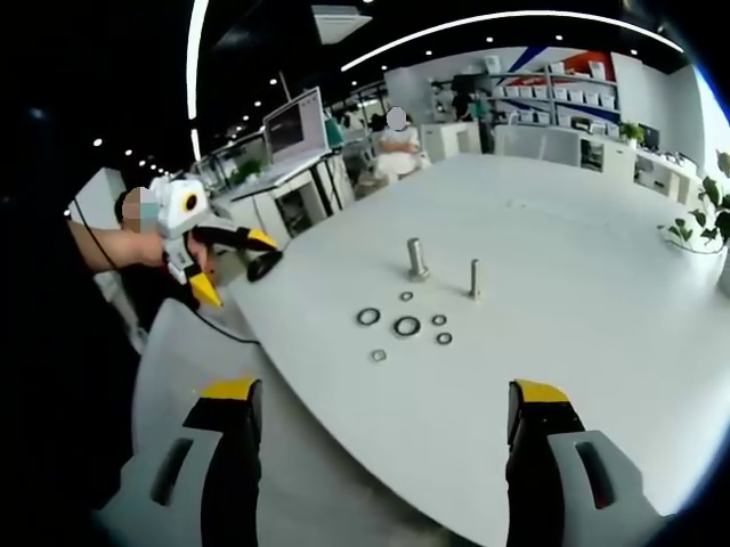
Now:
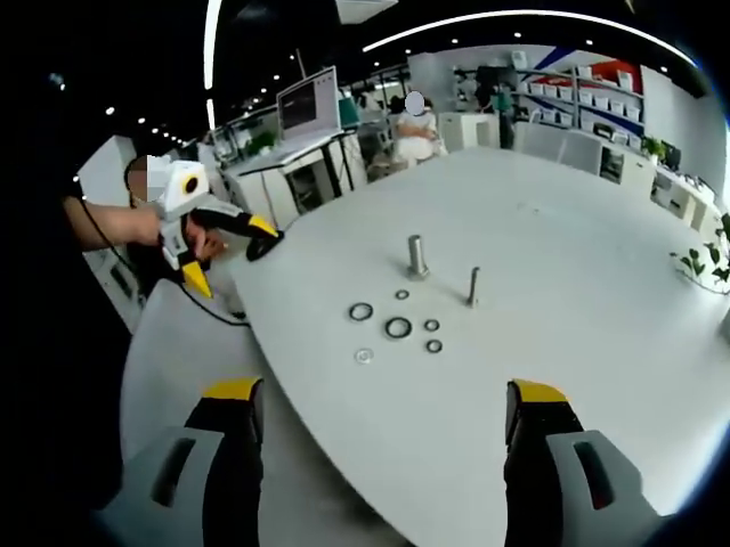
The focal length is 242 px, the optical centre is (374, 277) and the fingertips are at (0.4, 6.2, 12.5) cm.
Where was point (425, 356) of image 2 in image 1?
[436, 349]
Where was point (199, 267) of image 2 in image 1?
[206, 278]
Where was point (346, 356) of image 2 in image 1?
[359, 358]
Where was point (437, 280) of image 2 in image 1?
[438, 279]
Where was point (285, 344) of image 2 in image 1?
[297, 354]
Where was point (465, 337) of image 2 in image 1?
[473, 328]
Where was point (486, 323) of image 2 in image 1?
[490, 312]
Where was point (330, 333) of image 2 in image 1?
[340, 339]
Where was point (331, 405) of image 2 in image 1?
[350, 405]
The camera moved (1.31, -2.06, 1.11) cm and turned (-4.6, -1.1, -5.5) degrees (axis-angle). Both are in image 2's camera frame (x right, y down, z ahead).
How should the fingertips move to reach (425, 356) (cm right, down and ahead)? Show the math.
In image 1: (436, 349)
Lens distortion: small
With the camera's turn undone = (436, 349) rotated by (4.6, 1.1, 5.5) degrees = (433, 334)
Shift in y = 334 - 356 = -22 px
Pixels from centre = 334 - 277 = 57 px
Depth = (focal length × move down - pixels from centre × move ahead) / shift = (242 × (-2.06) - 57 × 1.11) / (-22) = (-498.52 - 63.27) / (-22) = -561.79 / (-22) = 25.5 cm
Right of the camera ≈ 5.6 cm
Down from the camera ≈ 8.8 cm
Offset = (right, down, depth) - fingertips = (5.6, 8.8, 25.5) - (0.4, 6.2, 12.5) = (5.2, 2.6, 13.0) cm
Between the fingers? no
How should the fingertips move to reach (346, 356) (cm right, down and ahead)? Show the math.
In image 1: (359, 358)
Lens distortion: small
With the camera's turn undone = (359, 358) rotated by (4.6, 1.1, 5.5) degrees = (357, 335)
Shift in y = 335 - 356 = -21 px
Pixels from centre = 335 - 277 = 58 px
Depth = (focal length × move down - pixels from centre × move ahead) / shift = (242 × (-2.06) - 58 × 1.11) / (-21) = (-498.52 - 64.38) / (-21) = -562.9 / (-21) = 26.8 cm
Right of the camera ≈ -3.3 cm
Down from the camera ≈ 9.1 cm
Offset = (right, down, depth) - fingertips = (-3.3, 9.1, 26.8) - (0.4, 6.2, 12.5) = (-3.7, 2.9, 14.3) cm
Between the fingers? no
